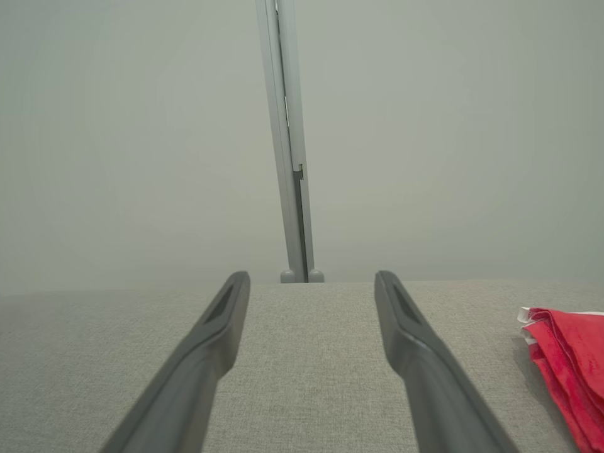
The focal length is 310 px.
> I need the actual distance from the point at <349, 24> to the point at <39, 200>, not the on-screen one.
86.1 centimeters
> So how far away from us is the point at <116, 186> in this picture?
77.5 centimeters
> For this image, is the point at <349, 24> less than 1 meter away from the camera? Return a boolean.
true
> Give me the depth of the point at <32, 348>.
33.7 centimeters
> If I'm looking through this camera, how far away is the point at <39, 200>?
81.4 centimeters
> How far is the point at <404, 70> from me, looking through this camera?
62.1 centimeters
